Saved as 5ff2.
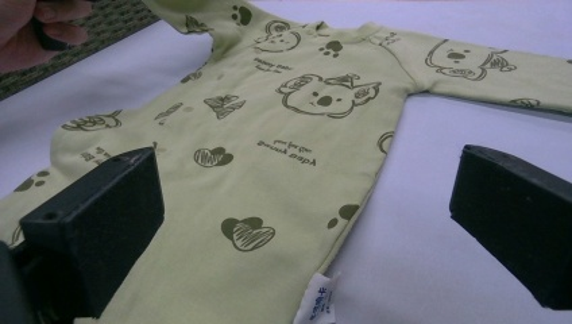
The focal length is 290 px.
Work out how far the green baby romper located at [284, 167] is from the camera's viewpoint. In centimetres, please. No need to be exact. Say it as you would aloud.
twenty-one centimetres
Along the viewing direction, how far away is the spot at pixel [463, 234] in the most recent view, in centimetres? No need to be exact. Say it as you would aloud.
fifteen centimetres
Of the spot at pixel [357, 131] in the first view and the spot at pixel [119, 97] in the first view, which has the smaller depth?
the spot at pixel [357, 131] in the first view
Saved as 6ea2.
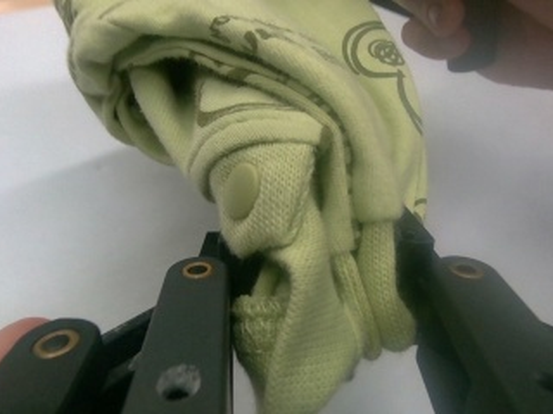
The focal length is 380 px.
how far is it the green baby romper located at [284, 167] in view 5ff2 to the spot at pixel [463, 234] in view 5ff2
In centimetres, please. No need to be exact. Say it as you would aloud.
twelve centimetres
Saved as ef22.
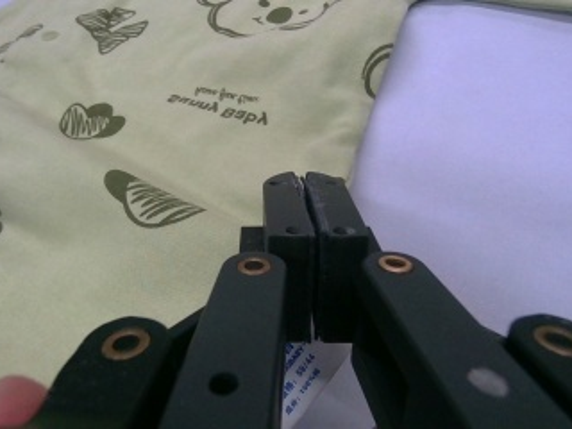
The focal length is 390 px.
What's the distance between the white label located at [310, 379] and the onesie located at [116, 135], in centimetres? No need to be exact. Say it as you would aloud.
thirteen centimetres
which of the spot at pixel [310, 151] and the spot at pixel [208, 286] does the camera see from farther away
the spot at pixel [310, 151]
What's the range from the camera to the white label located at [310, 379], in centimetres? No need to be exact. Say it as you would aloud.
nine centimetres
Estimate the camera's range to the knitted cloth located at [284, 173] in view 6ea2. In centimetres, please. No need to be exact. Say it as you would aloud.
seven centimetres
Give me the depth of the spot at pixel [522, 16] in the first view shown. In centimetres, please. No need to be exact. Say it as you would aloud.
thirty-three centimetres
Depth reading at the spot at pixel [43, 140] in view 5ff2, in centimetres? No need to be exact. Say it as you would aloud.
thirty centimetres
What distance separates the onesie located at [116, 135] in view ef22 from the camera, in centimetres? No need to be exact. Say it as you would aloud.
seventeen centimetres
